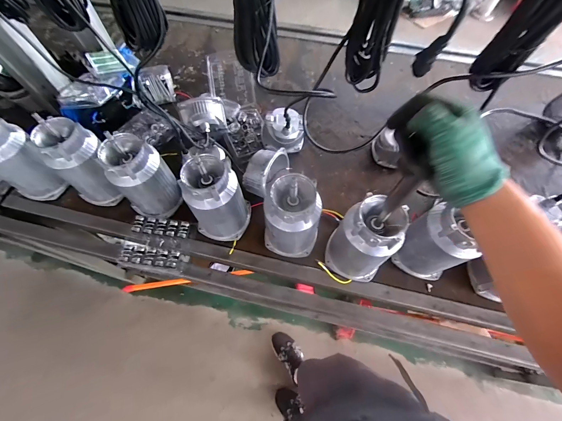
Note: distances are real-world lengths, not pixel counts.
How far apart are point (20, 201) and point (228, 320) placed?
0.979 metres

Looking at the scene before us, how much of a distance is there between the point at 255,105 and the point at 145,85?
0.416 meters

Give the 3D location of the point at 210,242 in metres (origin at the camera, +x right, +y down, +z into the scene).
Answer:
(-0.182, 0.084, 0.674)

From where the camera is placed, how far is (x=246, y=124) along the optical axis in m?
0.829

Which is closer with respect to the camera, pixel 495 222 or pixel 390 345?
pixel 495 222

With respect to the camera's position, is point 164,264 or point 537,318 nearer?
point 537,318

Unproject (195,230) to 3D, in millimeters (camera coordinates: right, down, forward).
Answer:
(-224, 54, 684)

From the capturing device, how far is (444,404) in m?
1.237

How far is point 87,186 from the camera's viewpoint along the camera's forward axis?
672mm

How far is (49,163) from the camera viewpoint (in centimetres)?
58.6

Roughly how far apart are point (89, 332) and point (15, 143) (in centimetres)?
99.3

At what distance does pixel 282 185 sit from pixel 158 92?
70.6 centimetres

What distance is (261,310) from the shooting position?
54.17 inches

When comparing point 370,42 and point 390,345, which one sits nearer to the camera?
point 370,42

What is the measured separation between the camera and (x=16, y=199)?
73.9 cm

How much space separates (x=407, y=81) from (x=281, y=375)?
4.582 ft

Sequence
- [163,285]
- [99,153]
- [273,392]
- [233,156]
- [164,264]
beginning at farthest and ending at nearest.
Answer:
1. [163,285]
2. [273,392]
3. [233,156]
4. [164,264]
5. [99,153]

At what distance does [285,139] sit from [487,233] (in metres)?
0.573

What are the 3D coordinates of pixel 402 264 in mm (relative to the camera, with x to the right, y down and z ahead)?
(297, 132, 634)

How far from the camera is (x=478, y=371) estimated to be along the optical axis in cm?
123.9

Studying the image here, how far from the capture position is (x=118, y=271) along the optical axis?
1.234m

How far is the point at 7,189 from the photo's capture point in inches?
29.58

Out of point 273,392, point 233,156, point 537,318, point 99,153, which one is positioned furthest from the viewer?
point 273,392
